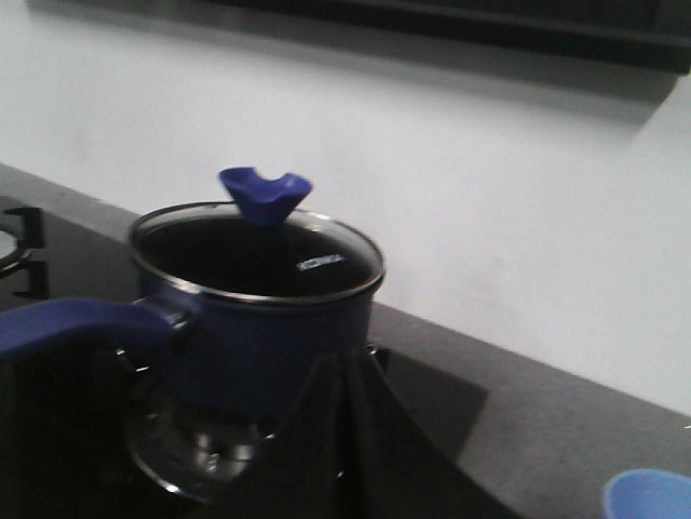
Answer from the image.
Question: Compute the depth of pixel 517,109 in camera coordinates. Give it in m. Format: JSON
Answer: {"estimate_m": 0.511}

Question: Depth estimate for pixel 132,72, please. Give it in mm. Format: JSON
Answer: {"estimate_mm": 720}

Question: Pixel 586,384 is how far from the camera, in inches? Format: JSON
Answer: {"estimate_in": 20.7}

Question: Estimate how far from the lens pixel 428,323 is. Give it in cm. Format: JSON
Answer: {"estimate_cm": 58.8}

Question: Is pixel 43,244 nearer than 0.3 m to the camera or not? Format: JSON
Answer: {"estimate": false}

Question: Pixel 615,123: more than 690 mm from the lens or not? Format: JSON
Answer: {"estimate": false}

